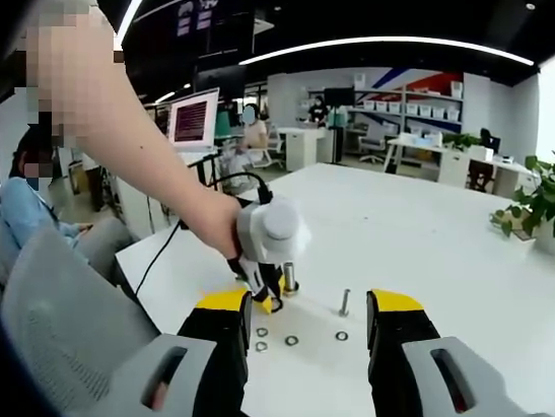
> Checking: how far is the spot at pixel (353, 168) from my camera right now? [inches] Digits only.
46.3
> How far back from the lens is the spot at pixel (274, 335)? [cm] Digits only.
29.1
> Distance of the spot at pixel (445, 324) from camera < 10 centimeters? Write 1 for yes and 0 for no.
0
